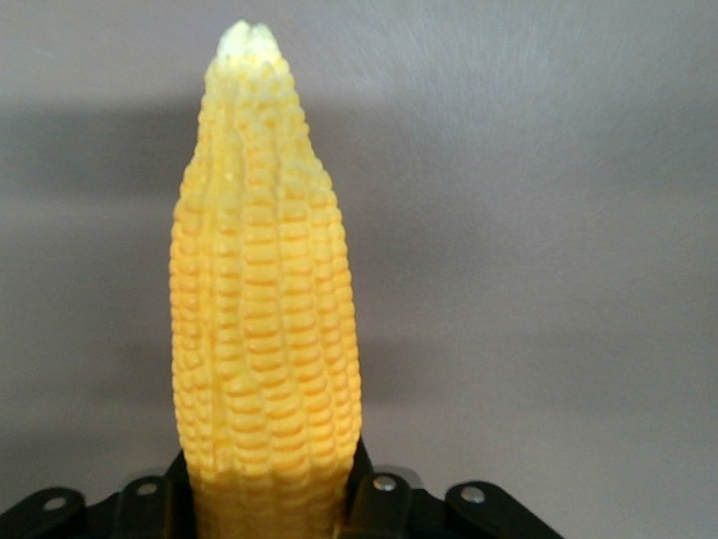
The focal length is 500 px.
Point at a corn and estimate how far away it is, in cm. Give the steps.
Pixel: (264, 334)
Opposite edges: (170, 296), (351, 291)
Apparent size = √((351 − 170)² + (296 − 291)²) = 181 px
Physical size ≈ 4.2 cm
Depth = focal length × physical size ÷ apparent size = 500 × 4.2 ÷ 181 = 11.6 cm
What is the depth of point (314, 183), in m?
0.11
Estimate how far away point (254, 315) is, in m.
0.11
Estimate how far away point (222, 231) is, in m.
0.11
